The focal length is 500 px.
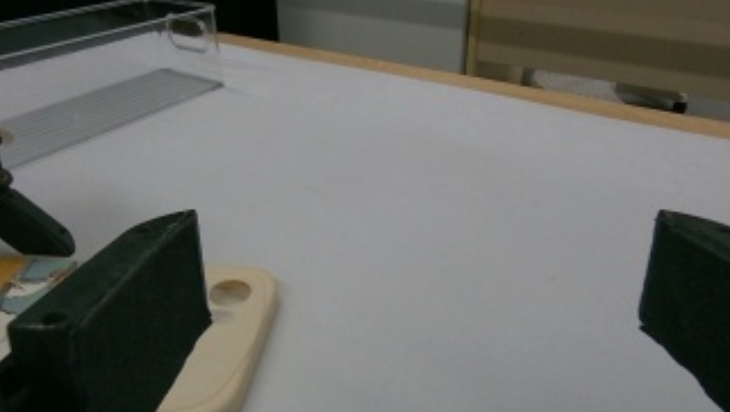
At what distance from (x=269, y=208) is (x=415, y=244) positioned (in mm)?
93

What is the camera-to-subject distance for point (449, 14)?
1486 mm

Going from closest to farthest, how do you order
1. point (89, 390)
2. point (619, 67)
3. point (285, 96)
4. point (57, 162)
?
point (89, 390) < point (57, 162) < point (285, 96) < point (619, 67)

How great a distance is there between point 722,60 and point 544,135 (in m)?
1.157

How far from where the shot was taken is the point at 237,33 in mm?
1622

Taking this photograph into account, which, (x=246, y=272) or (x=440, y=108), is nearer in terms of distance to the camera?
(x=246, y=272)

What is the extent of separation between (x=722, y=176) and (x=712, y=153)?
0.034m

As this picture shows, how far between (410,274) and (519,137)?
0.178 m

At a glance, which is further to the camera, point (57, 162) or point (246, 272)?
point (57, 162)

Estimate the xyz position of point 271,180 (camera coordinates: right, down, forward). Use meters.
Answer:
(-0.061, -0.016, 0.325)

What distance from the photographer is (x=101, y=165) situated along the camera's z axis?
13.84 inches

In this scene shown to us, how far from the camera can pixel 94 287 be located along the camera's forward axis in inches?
2.65

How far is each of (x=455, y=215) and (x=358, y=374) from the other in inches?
4.84

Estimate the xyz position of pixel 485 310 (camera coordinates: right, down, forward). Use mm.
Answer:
(54, 47, 222)

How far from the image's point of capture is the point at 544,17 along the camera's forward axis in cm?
137.6

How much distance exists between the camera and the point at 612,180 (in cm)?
31.2

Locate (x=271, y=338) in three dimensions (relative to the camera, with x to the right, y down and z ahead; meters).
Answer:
(-0.040, 0.056, 0.213)

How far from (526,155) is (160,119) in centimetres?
29.6

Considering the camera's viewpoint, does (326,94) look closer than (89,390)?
No

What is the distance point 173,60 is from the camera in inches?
16.93

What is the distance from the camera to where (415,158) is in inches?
13.60

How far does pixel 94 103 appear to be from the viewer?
38.2 cm

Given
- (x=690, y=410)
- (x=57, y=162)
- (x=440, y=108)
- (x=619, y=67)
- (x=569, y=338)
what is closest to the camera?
(x=690, y=410)
